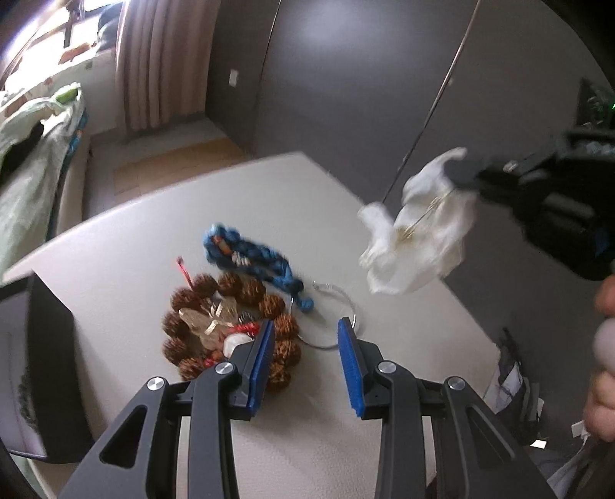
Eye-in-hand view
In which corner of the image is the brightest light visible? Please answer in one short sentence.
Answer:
The brightest light is visible in the upper left corner.
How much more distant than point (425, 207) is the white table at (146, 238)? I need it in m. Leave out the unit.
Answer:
0.062
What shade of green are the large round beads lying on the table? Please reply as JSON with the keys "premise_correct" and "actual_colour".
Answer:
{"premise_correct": false, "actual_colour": "brown"}
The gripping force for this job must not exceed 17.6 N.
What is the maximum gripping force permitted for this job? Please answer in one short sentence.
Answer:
The maximum permitted gripping force is 17.6 N.
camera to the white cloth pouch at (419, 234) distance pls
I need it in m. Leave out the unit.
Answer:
0.107
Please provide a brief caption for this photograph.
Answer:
Robot grippers above jewellery on a table
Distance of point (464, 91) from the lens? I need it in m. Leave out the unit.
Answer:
0.314
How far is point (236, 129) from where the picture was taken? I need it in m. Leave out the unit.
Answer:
1.067
